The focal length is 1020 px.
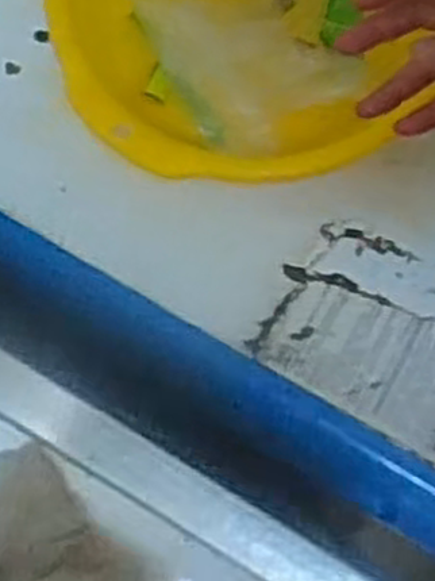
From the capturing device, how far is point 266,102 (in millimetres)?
723

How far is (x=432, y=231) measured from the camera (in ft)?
2.416

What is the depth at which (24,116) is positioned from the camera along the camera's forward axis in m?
0.766

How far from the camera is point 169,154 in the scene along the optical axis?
26.00 inches

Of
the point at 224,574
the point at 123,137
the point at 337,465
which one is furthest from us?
the point at 337,465

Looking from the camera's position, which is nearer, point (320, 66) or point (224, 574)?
point (224, 574)

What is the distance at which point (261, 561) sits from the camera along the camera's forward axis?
1.558 feet

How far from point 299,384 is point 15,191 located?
0.824 ft

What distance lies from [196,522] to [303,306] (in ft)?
0.910

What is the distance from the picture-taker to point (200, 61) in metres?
0.721

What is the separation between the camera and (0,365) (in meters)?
0.493

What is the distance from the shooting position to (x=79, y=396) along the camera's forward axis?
491 millimetres

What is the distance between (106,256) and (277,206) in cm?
13.0

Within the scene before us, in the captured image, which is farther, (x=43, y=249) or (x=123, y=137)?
(x=43, y=249)

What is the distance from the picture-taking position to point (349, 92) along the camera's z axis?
0.717 m

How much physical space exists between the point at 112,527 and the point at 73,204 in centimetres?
32.3

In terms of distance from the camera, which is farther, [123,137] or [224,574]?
[123,137]

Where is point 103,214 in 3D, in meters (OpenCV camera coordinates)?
(-0.084, -0.056, 0.750)

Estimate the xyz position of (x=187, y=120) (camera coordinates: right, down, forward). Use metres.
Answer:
(-0.022, -0.123, 0.735)

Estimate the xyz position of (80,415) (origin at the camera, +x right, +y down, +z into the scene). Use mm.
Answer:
(-63, 57, 487)

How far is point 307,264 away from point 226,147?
3.99 inches

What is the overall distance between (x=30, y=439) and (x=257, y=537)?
0.371 feet

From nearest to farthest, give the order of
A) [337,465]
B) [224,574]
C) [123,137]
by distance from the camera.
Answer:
1. [224,574]
2. [123,137]
3. [337,465]
